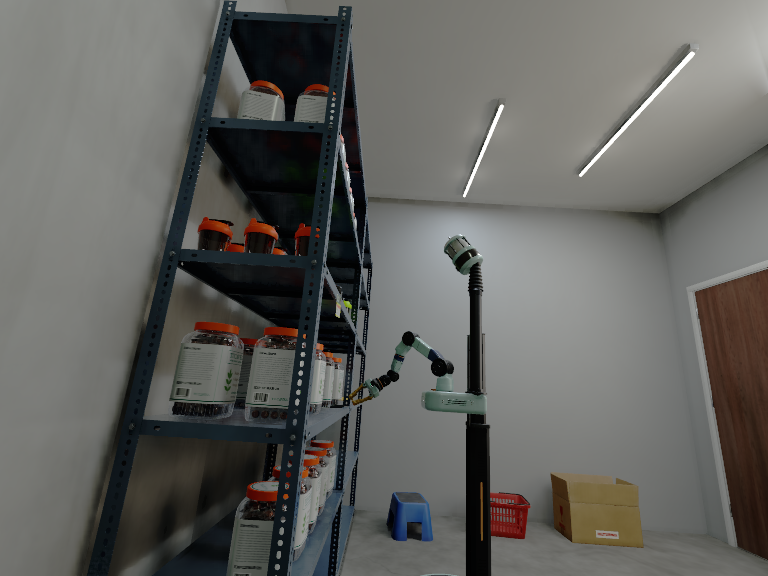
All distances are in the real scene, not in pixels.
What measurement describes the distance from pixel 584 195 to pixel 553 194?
292 millimetres

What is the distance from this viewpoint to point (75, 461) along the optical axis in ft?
2.353

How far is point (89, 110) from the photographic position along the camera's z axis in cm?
70.0

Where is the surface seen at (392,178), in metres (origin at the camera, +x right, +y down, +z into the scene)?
(0.080, -1.036, 3.457)

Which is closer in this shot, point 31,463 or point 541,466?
point 31,463

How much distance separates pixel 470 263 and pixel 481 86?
1.425 metres

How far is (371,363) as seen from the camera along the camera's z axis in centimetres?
335.9

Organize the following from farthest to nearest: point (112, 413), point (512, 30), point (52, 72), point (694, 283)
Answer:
point (694, 283)
point (512, 30)
point (112, 413)
point (52, 72)

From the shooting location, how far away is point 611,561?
92.97 inches

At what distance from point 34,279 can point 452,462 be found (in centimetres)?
316.8

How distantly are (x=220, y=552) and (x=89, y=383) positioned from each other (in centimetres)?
71.8

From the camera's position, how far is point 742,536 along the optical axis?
2715 millimetres

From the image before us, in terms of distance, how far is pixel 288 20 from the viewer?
1.139 m

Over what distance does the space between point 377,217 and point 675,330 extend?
304.5 cm

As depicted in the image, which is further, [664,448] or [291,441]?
[664,448]

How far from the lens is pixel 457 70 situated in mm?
2259

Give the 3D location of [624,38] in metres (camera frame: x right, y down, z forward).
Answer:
(1.312, -1.361, 1.994)

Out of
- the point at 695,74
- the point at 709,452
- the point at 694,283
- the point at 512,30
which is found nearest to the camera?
the point at 512,30

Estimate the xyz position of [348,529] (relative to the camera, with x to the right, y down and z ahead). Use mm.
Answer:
(-235, 1600, 2422)

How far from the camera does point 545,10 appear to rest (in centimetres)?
187.8

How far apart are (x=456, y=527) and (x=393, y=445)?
76.2cm

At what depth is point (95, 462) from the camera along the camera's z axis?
2.519ft
